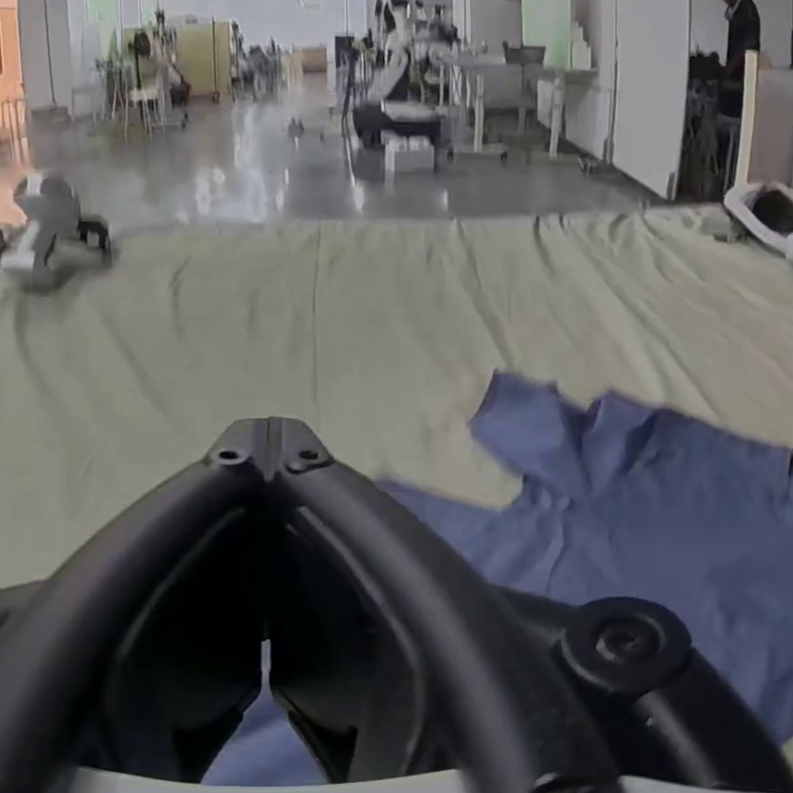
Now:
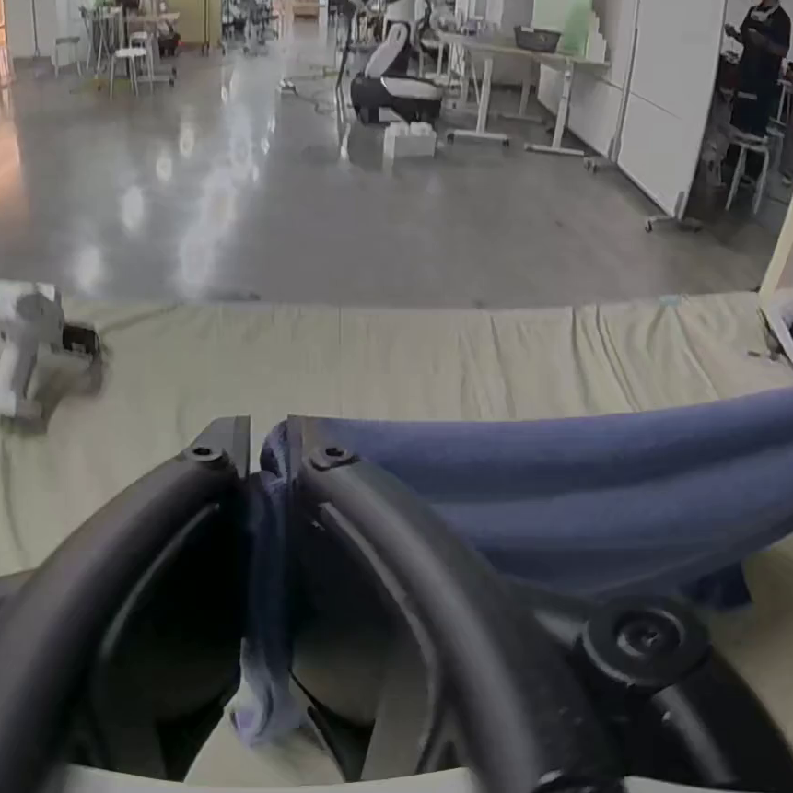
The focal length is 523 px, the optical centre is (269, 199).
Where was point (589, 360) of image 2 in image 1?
[553, 246]
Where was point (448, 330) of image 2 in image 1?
[418, 229]
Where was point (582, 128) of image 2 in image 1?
[577, 136]
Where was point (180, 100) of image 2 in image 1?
[192, 141]
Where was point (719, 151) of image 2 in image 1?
[711, 140]
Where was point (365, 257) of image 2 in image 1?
hidden
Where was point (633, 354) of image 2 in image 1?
[596, 240]
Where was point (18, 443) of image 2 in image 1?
[35, 298]
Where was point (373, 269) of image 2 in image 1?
hidden
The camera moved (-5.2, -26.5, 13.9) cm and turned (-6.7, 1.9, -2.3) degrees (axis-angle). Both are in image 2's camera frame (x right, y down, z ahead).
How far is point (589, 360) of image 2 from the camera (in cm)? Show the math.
Same point in image 1: (553, 246)
Lens distortion: too large to triangulate
Depth ≈ 72.1 cm
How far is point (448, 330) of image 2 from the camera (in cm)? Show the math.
Same point in image 1: (418, 229)
Lens distortion: too large to triangulate
Depth ≈ 82.4 cm
